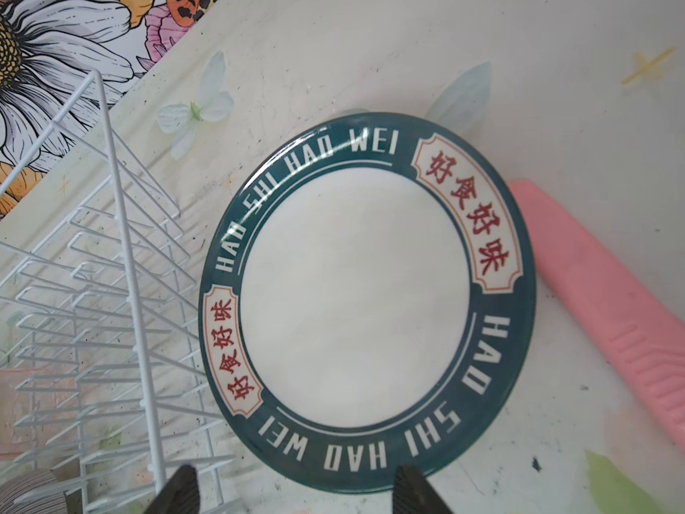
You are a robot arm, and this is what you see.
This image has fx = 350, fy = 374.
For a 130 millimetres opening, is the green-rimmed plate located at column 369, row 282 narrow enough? No.
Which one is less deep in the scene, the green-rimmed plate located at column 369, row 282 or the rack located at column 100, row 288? The green-rimmed plate.
